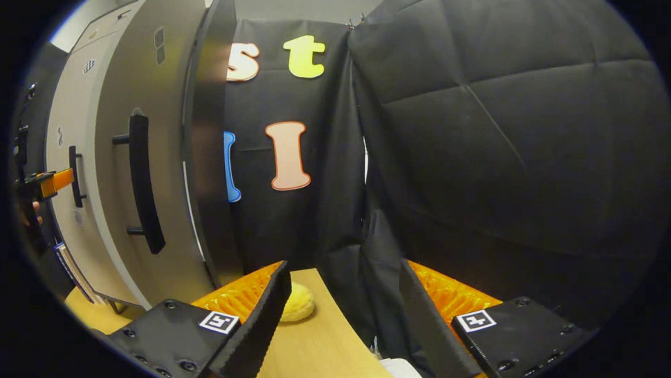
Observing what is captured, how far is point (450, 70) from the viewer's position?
17.66 inches

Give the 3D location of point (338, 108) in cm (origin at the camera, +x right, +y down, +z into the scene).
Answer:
(1.3, -43.0, 100.2)

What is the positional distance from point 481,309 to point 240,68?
1130mm

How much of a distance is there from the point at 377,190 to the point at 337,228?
28.8cm

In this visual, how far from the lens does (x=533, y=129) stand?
0.295 m

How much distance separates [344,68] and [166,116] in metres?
0.962

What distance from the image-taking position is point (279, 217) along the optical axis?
3.249 feet

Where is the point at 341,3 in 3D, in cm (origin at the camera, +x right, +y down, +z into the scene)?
(1.7, -126.5, 91.7)

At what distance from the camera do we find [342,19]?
3.121ft

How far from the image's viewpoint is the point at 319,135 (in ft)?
3.301

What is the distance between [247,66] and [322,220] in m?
0.908

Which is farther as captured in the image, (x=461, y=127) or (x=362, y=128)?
(x=362, y=128)

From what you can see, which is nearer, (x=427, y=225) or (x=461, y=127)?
(x=461, y=127)

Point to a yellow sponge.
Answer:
[300, 305]

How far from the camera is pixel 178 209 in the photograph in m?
0.314

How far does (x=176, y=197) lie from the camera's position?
0.310 meters

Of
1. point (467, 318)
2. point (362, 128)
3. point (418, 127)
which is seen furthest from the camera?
point (362, 128)

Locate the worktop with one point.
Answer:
(322, 361)

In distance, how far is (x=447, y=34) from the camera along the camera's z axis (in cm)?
41.3
